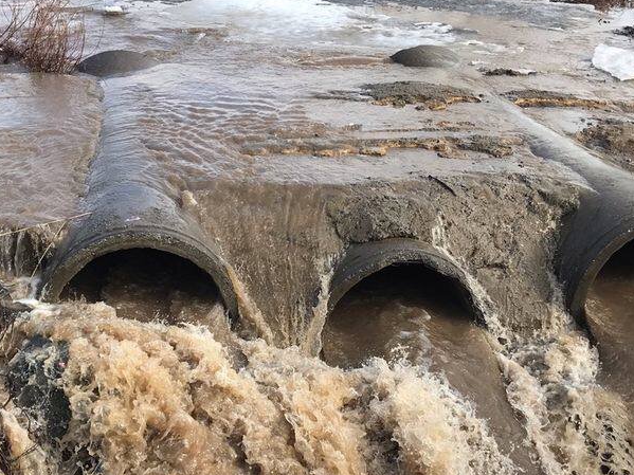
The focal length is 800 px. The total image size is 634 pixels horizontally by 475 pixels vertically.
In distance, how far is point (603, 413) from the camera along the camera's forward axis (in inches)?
190

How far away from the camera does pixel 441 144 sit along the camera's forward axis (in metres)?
6.77

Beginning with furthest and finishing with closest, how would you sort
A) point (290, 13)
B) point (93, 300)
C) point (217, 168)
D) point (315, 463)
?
1. point (290, 13)
2. point (217, 168)
3. point (93, 300)
4. point (315, 463)

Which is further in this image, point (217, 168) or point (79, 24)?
point (79, 24)

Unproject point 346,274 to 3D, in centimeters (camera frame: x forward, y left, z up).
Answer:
(502, -19, -23)

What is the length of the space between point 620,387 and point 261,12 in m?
10.0

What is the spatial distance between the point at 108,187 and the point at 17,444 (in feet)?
7.06

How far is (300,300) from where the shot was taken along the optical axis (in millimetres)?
5174

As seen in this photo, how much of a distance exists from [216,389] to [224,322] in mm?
686

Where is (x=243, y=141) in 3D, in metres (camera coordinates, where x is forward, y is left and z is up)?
(6.76, 0.62, 0.81)

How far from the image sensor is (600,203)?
18.5 feet

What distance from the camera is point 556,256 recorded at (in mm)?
5652

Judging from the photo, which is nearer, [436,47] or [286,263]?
[286,263]

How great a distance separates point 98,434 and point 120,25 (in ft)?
31.3

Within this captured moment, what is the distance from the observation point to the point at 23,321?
174 inches

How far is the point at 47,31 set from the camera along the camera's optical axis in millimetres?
9518

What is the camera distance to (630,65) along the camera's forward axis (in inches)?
407

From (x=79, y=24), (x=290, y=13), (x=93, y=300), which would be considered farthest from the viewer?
(x=290, y=13)

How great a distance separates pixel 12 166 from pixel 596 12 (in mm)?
12531

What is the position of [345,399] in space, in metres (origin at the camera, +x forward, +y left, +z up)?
(4.48, -0.16, -0.91)

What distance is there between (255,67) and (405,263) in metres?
5.13

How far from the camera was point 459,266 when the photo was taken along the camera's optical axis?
17.7ft
